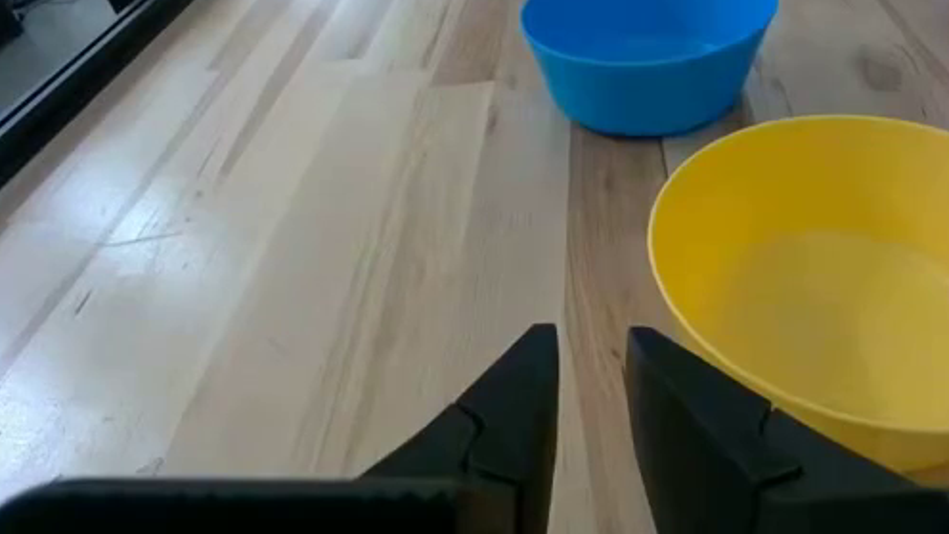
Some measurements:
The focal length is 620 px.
What's the sideways direction that gets the gripper in line with the blue bowl at pixel (641, 23)? Answer in JSON.
Answer: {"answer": "right"}
Must the yellow bowl at pixel (892, 278) go left or right to be in the horizontal centre of the picture? Answer in JSON.
Answer: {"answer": "left"}
As the frame is displayed, does the blue bowl at pixel (641, 23) sit down or up from the yellow bowl at pixel (892, 278)? Answer in JSON.
Answer: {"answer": "up"}
With the blue bowl at pixel (641, 23) as the destination, does the yellow bowl at pixel (892, 278) travel closer to the camera or farther from the camera? Answer in JSON.
Answer: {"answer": "farther"}
